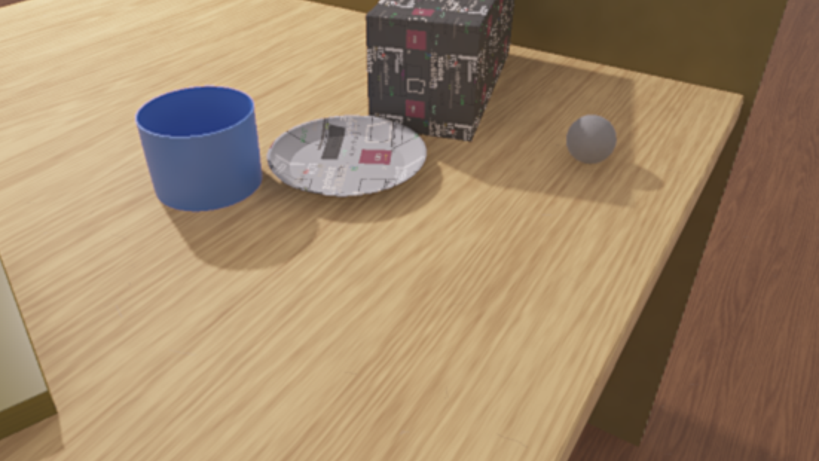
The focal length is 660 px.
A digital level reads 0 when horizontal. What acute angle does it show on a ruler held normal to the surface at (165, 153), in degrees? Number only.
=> 0
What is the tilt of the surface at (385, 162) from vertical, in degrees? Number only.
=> 90
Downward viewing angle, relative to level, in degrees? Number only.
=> 37
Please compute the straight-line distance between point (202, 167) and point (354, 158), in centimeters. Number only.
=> 14
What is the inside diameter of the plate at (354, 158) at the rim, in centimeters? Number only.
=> 13
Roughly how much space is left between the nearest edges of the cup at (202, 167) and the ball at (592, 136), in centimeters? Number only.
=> 27
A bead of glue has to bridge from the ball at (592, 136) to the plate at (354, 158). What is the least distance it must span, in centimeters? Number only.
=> 12
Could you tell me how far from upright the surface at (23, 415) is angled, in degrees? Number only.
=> 0
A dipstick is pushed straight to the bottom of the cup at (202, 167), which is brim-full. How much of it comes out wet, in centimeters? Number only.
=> 6
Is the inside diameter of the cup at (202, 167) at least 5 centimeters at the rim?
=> Yep
